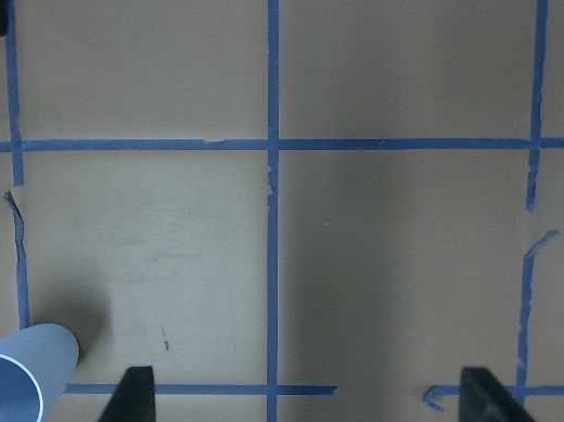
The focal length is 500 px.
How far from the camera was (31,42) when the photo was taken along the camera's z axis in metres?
0.45

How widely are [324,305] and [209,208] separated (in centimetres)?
14.5

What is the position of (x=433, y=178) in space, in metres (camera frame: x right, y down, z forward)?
(0.141, -0.030, 0.472)

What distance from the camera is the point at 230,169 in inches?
18.43

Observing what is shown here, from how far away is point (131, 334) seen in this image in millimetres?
487

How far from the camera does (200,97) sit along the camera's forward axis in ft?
1.51

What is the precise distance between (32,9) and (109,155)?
0.15m

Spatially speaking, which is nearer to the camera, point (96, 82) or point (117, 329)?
point (96, 82)

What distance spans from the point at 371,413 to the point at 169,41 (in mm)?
406

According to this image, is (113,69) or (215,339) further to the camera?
(215,339)

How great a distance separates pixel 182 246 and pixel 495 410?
38.1cm

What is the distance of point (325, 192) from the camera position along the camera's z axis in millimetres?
472

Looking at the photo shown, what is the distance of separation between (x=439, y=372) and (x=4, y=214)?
17.53 inches

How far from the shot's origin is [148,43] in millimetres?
452

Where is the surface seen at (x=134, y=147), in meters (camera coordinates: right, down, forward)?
(-0.138, -0.060, 0.464)

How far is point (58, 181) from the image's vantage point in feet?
1.53

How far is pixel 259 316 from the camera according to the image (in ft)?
1.60

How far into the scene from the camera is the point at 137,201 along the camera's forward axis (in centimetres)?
47.0

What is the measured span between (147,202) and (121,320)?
4.68 inches

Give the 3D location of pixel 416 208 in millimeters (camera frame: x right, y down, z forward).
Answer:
(126, -2, 476)
